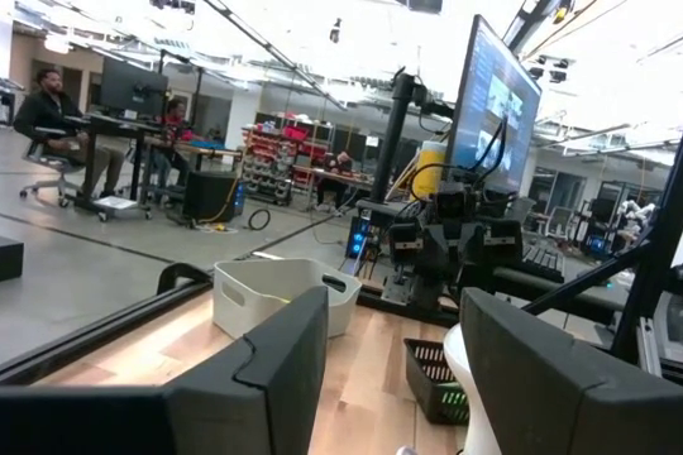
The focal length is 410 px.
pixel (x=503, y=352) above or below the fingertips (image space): below
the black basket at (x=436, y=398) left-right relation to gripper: right
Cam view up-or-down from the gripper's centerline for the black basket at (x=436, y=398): down
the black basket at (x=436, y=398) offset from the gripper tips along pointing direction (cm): 20.8
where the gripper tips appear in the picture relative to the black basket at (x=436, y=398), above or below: above
